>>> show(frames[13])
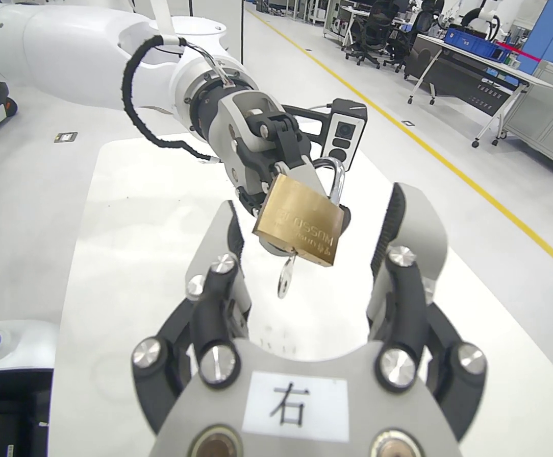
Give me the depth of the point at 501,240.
Close to 1490 millimetres.

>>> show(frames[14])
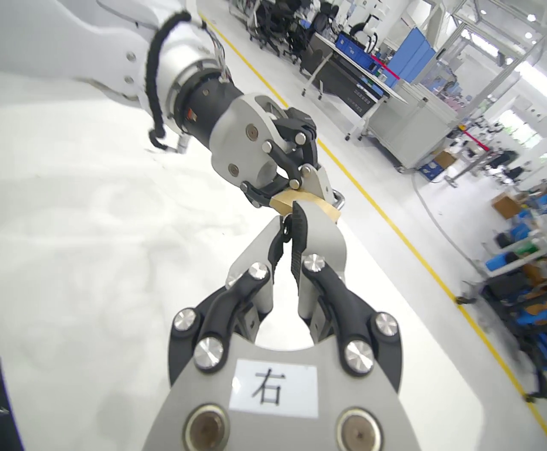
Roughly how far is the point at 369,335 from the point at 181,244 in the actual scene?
Close to 324 millimetres.

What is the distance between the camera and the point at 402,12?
Somewhere near 4141 millimetres.

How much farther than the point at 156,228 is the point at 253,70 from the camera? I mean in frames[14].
2781 millimetres farther.

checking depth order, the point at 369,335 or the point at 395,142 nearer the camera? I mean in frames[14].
It looks like the point at 369,335 is nearer.

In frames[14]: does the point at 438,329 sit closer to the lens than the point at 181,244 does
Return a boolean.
False

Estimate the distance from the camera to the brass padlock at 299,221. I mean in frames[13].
Maybe 119 millimetres.

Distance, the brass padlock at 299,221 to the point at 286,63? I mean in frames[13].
Just about 4161 millimetres.

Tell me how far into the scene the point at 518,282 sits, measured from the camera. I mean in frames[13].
About 1287 millimetres from the camera.

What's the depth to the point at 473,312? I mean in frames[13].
Looks like 351 millimetres.

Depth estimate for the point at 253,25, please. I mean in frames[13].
Somewhere near 4615 millimetres.

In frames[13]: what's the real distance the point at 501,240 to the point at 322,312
1825 millimetres

